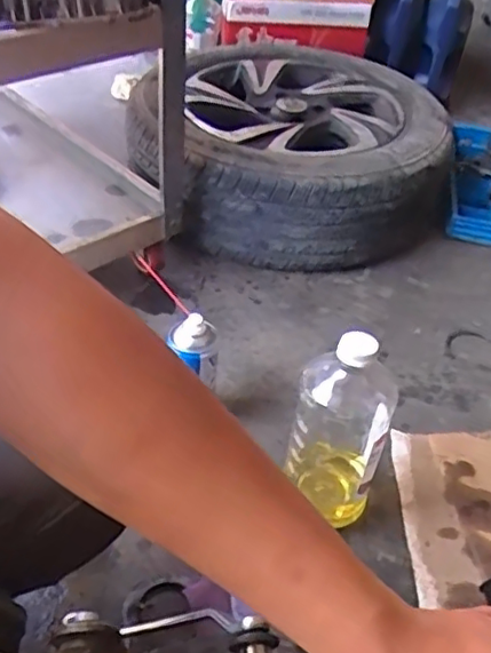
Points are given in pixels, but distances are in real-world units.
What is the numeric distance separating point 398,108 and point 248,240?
1.518 feet

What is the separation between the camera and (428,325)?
1.194 meters

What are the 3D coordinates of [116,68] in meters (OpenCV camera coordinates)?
(-0.343, -0.684, 1.814)

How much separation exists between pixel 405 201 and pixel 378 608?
96.9 cm

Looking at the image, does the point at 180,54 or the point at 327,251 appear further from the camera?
the point at 327,251

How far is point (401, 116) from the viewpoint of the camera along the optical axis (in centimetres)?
135.0

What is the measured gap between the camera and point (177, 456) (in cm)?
27.2

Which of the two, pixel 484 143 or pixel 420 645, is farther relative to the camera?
pixel 484 143

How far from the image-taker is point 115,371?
261mm

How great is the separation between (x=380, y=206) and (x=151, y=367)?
0.954m

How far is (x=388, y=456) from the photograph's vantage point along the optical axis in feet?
3.084

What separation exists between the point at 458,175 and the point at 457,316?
1.523 ft

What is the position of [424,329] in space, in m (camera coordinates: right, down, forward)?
(0.312, 0.006, 1.190)

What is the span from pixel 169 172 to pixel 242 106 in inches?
13.65

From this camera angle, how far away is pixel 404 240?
49.78 inches

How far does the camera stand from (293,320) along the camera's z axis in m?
1.152

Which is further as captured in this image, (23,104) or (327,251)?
(23,104)

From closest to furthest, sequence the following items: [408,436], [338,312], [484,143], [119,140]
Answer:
[408,436], [338,312], [484,143], [119,140]

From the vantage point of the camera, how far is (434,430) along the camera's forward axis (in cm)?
100.1

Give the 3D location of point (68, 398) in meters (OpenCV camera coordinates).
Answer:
(-0.069, 0.028, 0.262)

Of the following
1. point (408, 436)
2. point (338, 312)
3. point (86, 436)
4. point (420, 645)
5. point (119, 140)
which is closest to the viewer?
point (86, 436)

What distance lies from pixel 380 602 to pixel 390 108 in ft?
4.173

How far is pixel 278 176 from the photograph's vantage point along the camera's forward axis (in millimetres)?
1155
